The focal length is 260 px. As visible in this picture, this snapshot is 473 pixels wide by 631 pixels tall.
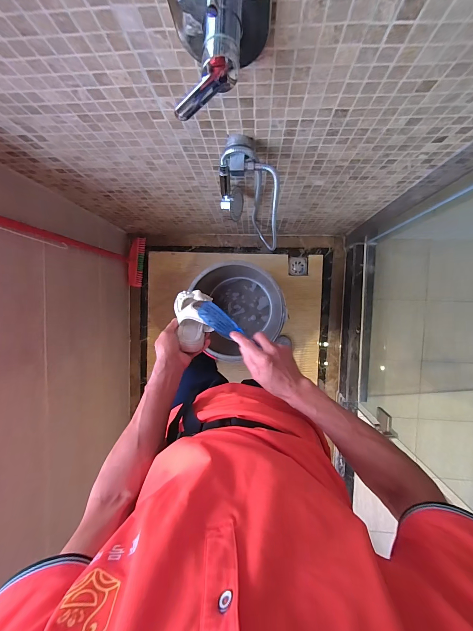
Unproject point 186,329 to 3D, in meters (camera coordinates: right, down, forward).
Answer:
(-0.113, 0.032, 0.588)

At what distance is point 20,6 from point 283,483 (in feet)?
1.97

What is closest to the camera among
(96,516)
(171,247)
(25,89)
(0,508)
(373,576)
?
(373,576)

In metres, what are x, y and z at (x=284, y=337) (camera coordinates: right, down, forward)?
(0.235, 0.107, 1.288)

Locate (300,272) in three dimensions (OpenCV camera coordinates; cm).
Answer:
(30.9, -20.9, 128.0)

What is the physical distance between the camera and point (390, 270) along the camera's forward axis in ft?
3.77

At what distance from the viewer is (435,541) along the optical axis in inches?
9.02

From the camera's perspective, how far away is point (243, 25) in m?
0.31

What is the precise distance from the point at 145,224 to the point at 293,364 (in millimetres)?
933

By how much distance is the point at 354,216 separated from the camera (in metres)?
0.99

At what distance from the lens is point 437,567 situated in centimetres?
20.9

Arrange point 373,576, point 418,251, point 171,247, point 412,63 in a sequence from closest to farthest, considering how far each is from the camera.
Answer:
point 373,576 < point 412,63 < point 418,251 < point 171,247

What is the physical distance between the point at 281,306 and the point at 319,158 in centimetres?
36.0

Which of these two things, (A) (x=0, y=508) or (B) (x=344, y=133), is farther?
(A) (x=0, y=508)

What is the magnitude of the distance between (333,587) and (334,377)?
46.98 inches

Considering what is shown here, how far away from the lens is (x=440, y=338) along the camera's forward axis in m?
1.20

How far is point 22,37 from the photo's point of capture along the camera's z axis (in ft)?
1.09

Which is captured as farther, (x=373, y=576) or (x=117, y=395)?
(x=117, y=395)

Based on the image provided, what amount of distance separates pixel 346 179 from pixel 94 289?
3.193 feet

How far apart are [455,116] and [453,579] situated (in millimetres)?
630

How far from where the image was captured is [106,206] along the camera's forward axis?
92.5 centimetres

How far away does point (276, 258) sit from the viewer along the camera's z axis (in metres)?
1.29

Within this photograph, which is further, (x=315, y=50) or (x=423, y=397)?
(x=423, y=397)
